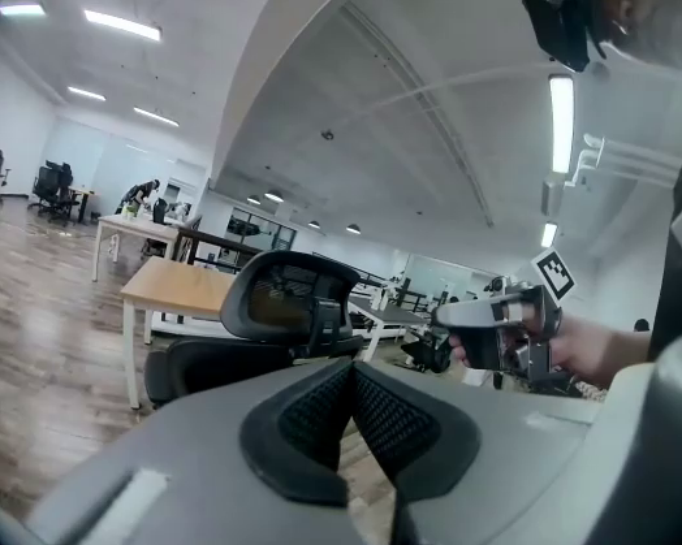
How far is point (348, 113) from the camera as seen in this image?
3004 millimetres

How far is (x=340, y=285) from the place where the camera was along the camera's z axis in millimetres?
533

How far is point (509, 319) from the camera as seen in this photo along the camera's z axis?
17.5cm

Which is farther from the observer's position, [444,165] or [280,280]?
[444,165]

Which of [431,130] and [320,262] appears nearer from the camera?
[320,262]

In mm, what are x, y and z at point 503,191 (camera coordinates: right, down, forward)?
(3581, -1785, 3368)

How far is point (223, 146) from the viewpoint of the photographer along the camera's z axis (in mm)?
2476

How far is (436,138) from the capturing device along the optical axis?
2.814 meters

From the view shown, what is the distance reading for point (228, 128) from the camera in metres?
1.866

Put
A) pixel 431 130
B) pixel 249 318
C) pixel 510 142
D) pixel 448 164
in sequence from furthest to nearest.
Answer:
pixel 448 164 > pixel 431 130 > pixel 510 142 > pixel 249 318

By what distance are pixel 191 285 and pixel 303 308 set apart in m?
1.175

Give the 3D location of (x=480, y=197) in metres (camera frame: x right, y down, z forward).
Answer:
(3.322, -1.797, 3.859)

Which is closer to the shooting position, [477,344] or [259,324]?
[477,344]

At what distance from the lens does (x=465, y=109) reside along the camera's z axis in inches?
77.01

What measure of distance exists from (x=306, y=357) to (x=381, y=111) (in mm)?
3725

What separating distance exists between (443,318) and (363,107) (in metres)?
3.851

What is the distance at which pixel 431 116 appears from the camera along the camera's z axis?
89.06 inches

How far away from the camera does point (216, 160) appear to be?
3273 mm

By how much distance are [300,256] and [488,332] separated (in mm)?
358

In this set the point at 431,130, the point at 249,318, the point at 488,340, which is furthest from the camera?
the point at 431,130

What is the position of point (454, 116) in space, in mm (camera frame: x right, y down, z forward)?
(1654, -2309, 2146)

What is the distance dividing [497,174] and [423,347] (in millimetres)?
3585

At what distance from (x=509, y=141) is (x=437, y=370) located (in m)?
3.575
